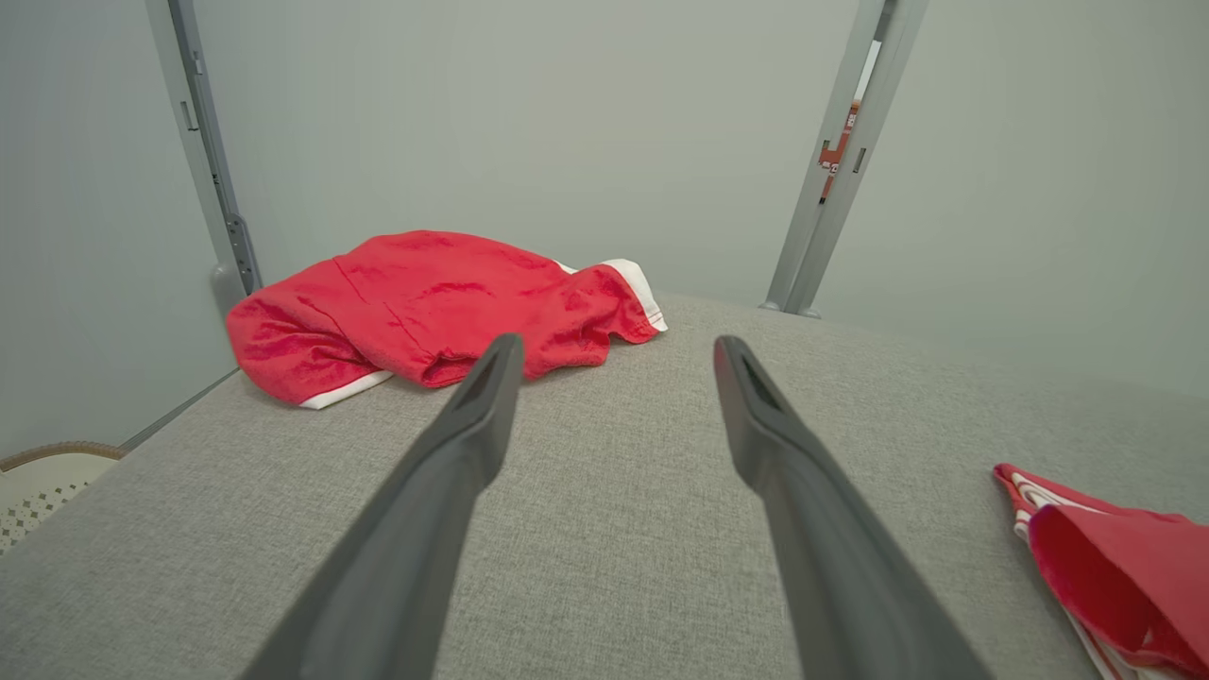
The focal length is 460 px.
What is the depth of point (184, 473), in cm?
23.2
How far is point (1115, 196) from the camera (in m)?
0.62
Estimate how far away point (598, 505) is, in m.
0.23
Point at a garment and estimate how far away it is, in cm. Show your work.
Position in the image: (397, 310)
Endpoints: (229, 338), (645, 281)
Size in the image = sqrt((645 - 229)**2 + (338 - 281)**2) = 420 px
True size ~ 29.2 cm
Depth = focal length * true size / size in the image = 460 * 29.2 / 420 = 32.0 cm
